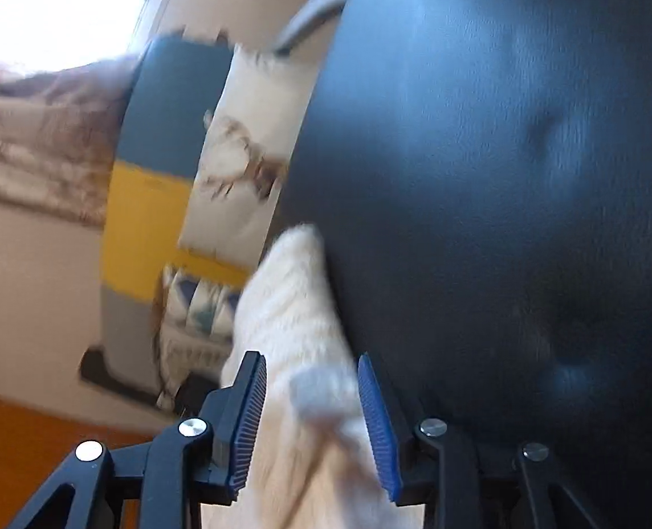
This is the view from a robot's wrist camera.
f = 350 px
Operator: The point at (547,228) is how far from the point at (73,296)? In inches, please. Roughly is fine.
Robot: 59 inches
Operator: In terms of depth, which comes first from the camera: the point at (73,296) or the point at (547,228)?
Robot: the point at (547,228)
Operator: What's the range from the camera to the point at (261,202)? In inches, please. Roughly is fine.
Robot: 29 inches
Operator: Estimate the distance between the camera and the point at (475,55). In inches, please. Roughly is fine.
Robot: 4 inches
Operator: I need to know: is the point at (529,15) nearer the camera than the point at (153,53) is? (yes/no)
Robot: yes
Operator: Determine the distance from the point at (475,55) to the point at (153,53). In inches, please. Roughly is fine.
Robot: 38 inches
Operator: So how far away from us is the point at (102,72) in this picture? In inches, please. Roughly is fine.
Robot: 27 inches
